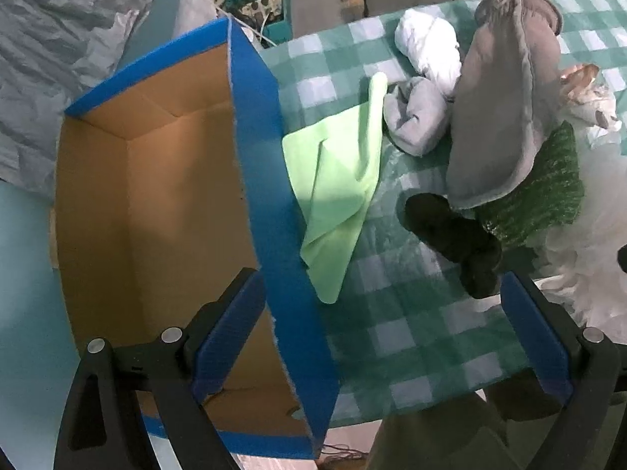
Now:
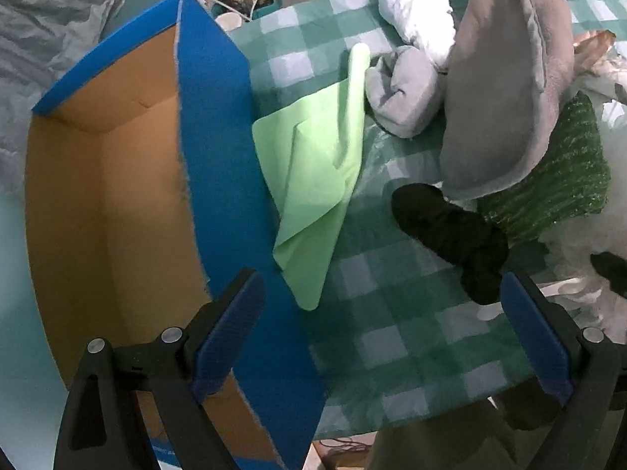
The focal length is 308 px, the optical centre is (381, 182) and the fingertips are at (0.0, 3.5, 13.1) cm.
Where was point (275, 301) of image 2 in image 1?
[298, 295]
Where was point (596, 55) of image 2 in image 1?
[581, 86]
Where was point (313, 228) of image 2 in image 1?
[336, 231]
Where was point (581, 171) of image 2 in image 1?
[560, 188]
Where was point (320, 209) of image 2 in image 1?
[343, 215]
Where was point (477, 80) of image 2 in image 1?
[479, 108]
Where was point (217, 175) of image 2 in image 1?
[256, 181]
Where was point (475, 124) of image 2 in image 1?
[476, 145]
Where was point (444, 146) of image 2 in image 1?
[450, 163]
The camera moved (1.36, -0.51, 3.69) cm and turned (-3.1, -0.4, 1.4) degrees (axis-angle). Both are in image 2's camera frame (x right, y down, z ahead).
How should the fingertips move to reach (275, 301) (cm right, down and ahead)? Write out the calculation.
Match in image 1: (298, 295)
Lens distortion: too large to triangulate
Estimated depth ≈ 17.9 cm
Right of the camera ≈ -6.8 cm
Down from the camera ≈ 7.6 cm
Offset = (right, down, depth) − fingertips = (-6.8, 7.6, 17.9) − (0.0, 3.5, 13.1) = (-6.8, 4.1, 4.8) cm
Between the fingers? no
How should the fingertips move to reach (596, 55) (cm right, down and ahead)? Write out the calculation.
Match in image 1: (581, 86)
Lens distortion: too large to triangulate
Estimated depth ≈ 16.2 cm
Right of the camera ≈ 14.9 cm
Down from the camera ≈ -8.8 cm
Offset = (right, down, depth) − fingertips = (14.9, -8.8, 16.2) − (0.0, 3.5, 13.1) = (14.9, -12.3, 3.1) cm
Between the fingers? no
